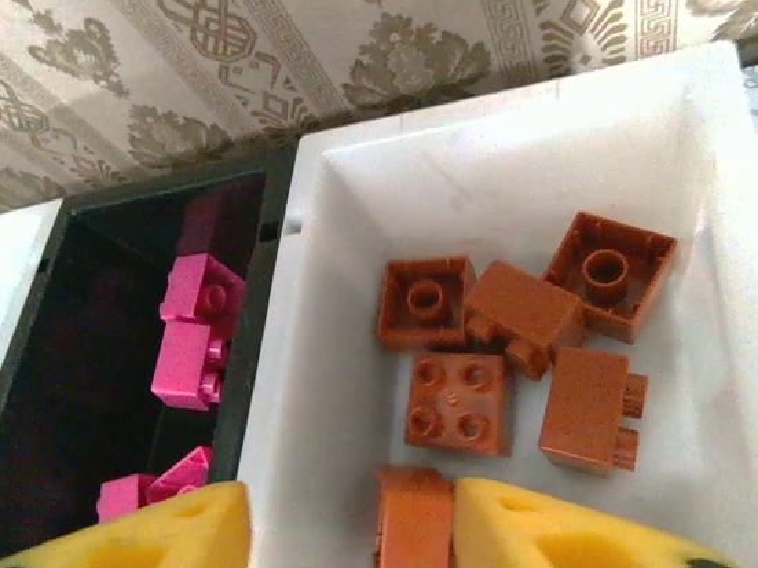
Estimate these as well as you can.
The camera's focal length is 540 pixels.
Query: Should I tell a person facing the camera to turn to their left from the small orange-brown plastic brick seen at <457, 411> to find the orange-brown lego seen at <615, 264>?
Result: yes
Query: Were this image turned on its side clockwise, would the small orange-brown plastic brick seen at <457, 411> be shown below or above the orange-brown lego seen at <615, 264>?
Result: above
